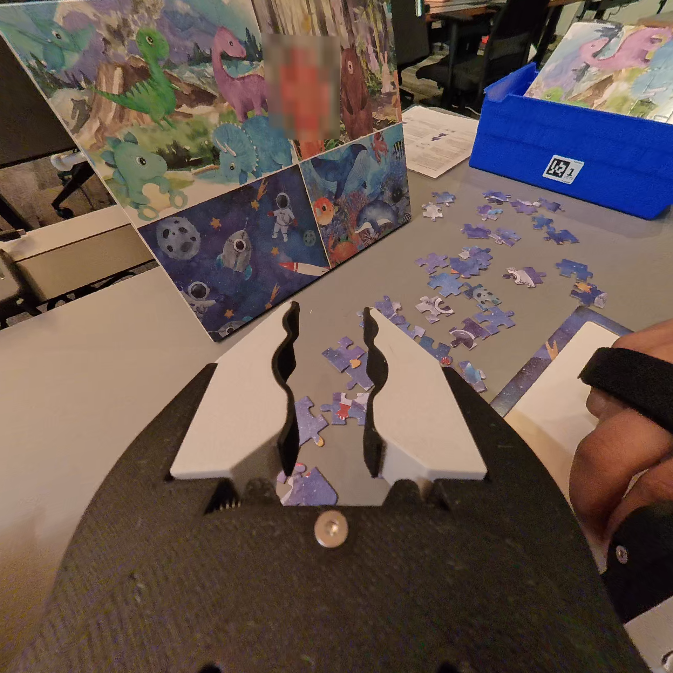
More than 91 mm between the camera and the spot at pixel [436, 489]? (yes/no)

No.

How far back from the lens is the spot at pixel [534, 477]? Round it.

6 cm.

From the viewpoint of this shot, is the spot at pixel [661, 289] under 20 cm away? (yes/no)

No.

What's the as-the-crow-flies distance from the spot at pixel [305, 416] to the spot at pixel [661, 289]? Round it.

41 cm.

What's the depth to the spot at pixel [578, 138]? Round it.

38 cm.

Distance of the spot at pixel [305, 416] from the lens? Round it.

23 cm.

